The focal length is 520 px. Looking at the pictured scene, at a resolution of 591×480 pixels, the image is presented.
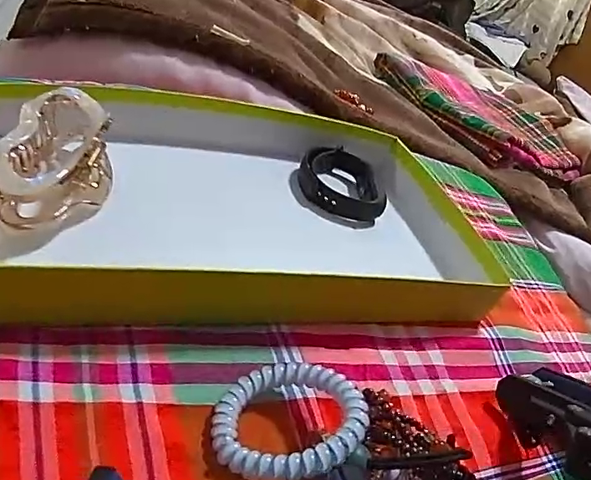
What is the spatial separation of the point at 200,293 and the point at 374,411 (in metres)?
0.078

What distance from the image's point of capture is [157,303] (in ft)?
0.605

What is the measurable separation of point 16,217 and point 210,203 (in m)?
0.105

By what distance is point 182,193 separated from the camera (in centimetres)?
26.8

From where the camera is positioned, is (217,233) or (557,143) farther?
(557,143)

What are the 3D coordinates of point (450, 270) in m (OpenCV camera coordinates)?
(0.097, 0.016, 0.312)

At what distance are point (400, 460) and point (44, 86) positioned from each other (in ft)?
0.834

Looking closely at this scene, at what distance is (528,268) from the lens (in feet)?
1.248

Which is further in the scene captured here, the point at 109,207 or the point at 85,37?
the point at 85,37

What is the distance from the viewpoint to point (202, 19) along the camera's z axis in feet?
1.607

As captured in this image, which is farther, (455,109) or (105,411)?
(455,109)

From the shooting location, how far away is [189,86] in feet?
1.510

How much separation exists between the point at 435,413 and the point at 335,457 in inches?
3.39

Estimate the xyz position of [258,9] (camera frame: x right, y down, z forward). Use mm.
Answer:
(-39, -314, 647)

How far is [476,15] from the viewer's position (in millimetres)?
2365

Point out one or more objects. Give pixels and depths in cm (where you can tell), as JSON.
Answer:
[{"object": "yellow box", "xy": [215, 298], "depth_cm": 19.5}, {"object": "pale blue spiral tie", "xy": [287, 423]}, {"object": "black band", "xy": [338, 176]}]

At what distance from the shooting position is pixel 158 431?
0.521ft

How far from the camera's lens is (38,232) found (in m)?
0.206
